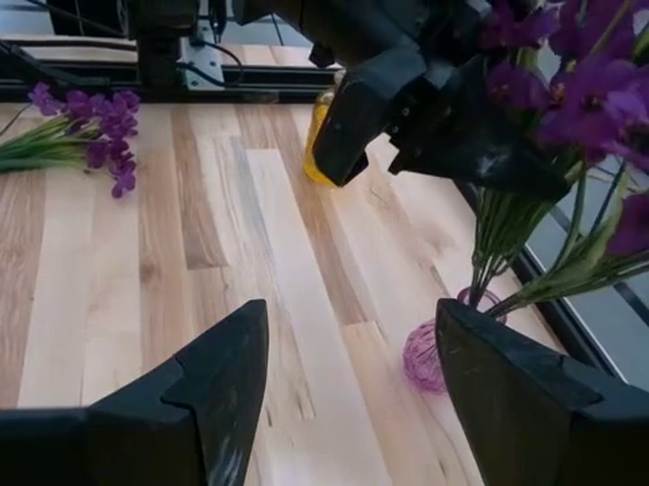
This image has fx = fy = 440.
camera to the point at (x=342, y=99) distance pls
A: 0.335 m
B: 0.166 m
B: 0.166 m
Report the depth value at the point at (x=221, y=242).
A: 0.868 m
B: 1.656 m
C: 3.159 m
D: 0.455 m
D: 0.455 m
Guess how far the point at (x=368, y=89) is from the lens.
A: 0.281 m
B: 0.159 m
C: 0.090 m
B: 0.159 m
